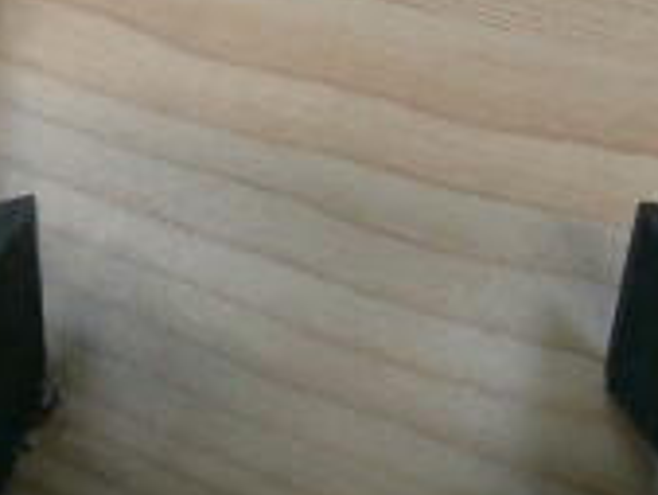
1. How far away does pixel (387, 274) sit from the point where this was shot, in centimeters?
13.4 cm, roughly.
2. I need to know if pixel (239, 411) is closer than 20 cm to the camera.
Yes
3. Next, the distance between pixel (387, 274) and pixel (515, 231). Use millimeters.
It's about 21 mm.
